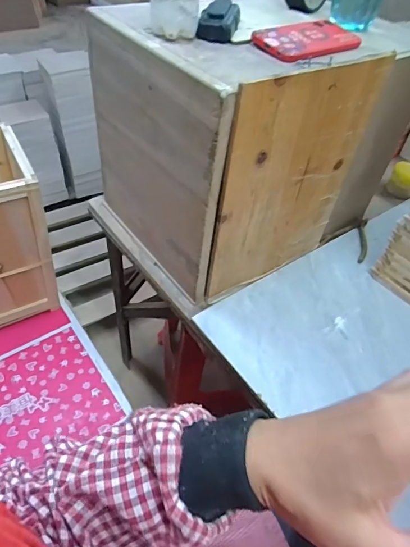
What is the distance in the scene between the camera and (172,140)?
53.3 cm

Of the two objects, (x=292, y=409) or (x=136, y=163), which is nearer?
(x=292, y=409)

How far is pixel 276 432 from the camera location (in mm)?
226

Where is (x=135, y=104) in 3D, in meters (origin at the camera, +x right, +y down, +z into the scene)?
(-0.103, -0.250, 0.572)

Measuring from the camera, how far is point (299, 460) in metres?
0.207

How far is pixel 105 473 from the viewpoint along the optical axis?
0.804 ft

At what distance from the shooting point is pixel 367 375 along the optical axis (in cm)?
60.6

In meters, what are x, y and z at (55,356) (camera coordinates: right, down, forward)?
(-0.340, 0.189, 0.884)

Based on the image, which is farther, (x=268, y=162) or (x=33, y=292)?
(x=33, y=292)

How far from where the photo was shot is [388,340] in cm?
66.1

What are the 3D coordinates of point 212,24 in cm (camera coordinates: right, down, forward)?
(1.0, -33.5, 52.2)

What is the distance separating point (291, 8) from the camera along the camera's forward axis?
699 millimetres

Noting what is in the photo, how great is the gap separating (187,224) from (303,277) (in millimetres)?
276

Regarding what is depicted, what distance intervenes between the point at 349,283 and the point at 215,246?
1.021ft

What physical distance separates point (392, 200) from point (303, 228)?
0.413 metres

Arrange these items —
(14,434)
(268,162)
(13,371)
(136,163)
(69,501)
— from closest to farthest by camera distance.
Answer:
(69,501) < (268,162) < (136,163) < (14,434) < (13,371)

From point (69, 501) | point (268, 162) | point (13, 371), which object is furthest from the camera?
point (13, 371)

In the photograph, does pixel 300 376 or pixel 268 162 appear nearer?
pixel 268 162

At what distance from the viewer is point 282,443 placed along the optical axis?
0.218m

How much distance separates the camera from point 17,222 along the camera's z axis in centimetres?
73.3

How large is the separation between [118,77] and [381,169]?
539 millimetres

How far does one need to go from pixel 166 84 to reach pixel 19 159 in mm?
387

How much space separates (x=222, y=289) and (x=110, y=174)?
31.9cm
